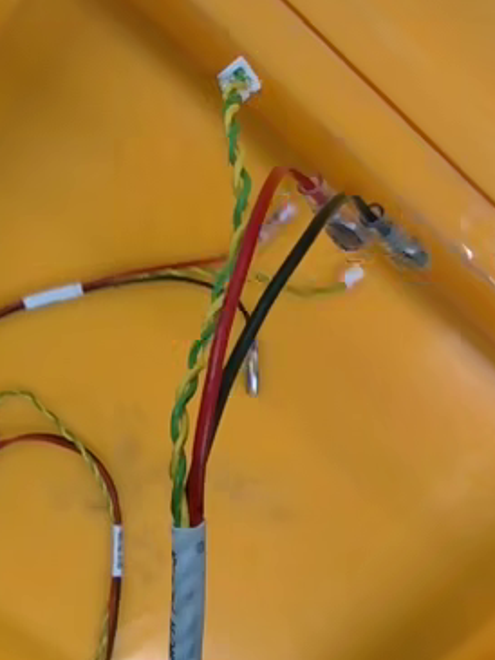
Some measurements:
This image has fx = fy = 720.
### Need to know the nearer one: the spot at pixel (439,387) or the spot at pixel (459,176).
The spot at pixel (459,176).

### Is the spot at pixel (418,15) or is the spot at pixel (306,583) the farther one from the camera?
The spot at pixel (306,583).

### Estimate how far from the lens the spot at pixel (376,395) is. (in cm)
About 28.2 centimeters.

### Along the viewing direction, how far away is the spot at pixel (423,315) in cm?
About 27.6 centimeters.

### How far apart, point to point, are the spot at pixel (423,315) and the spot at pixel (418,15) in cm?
About 10.4 centimeters.

